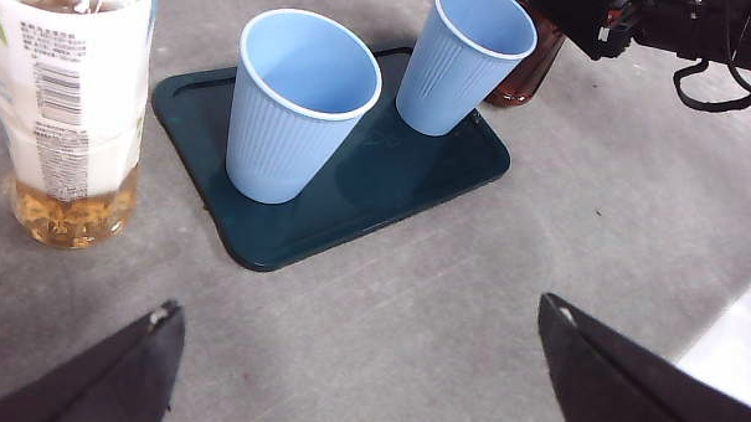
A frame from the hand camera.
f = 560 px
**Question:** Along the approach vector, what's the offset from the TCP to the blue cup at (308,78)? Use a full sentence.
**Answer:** Along the gripper's pointing direction, the blue cup at (308,78) lies ahead of the fingertips by 26.0 cm.

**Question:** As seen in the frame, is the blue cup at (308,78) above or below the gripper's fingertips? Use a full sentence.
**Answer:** The blue cup at (308,78) appears above the gripper's fingertips in the frame.

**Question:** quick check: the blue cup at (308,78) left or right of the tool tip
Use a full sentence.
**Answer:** Aligning the TCP with the blue cup at (308,78) requires a shift to the left.

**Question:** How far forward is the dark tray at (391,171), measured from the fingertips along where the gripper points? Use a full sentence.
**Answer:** Only counting the approach direction, the dark tray at (391,171) is forward of the fingertip plane by 30.6 cm.

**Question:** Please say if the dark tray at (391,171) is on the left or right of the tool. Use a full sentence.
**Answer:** Aligning the TCP with the dark tray at (391,171) requires a shift to the right.

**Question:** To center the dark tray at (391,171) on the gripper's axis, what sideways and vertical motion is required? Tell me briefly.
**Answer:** You'd move 2.1 cm right and 7.7 cm down.

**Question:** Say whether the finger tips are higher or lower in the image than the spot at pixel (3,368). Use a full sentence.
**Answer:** In the image, the finger tips appear higher than the spot at pixel (3,368).

